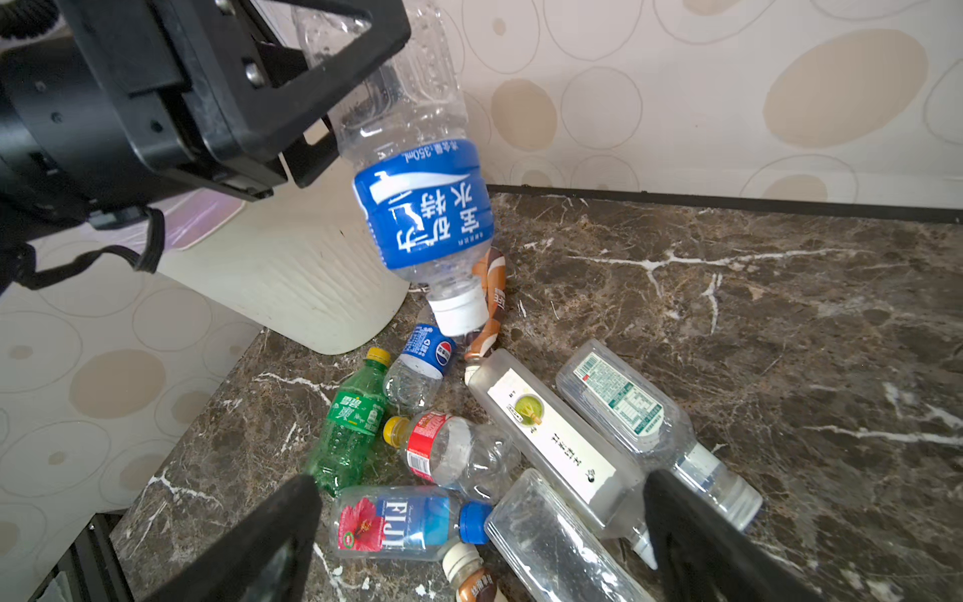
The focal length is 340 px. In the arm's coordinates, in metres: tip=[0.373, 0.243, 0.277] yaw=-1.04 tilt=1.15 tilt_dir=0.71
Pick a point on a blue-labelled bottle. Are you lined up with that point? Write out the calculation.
Blue-labelled bottle: at (399, 122)
Going straight down, the gripper lands at: (580, 540)
Gap right in the image ≈ -0.022 m
Gap up in the image ≈ 0.135 m
Image right, in the arm's axes = (cos(yaw), sin(yaw)) = (cos(-1.04), sin(-1.04)) = (0.506, -0.862)
Image up, in the arm's axes = (-sin(yaw), cos(yaw)) = (0.862, 0.506)
Move = gap right × image right + gap up × image up = -0.022 × (0.506, -0.862) + 0.135 × (0.862, 0.506) = (0.105, 0.087) m
New position = tip + move = (0.373, 0.243) + (0.105, 0.087) = (0.478, 0.330) m
Distance to move = √(0.105² + 0.087²) = 0.136 m
Lined up (within 0.02 m)? 0.136 ≥ 0.02, so no
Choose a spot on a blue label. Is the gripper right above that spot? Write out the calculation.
Blue label: at (423, 193)
Going straight down, the gripper lands at: (580, 540)
Gap right in the image ≈ -0.019 m
Gap up in the image ≈ 0.111 m
Image right, in the arm's axes = (cos(yaw), sin(yaw)) = (cos(-1.04), sin(-1.04)) = (0.506, -0.862)
Image up, in the arm's axes = (-sin(yaw), cos(yaw)) = (0.862, 0.506)
Move = gap right × image right + gap up × image up = -0.019 × (0.506, -0.862) + 0.111 × (0.862, 0.506) = (0.086, 0.073) m
New position = tip + move = (0.373, 0.243) + (0.086, 0.073) = (0.459, 0.316) m
Distance to move = √(0.086² + 0.073²) = 0.113 m
Lined up (within 0.02 m)? 0.113 ≥ 0.02, so no
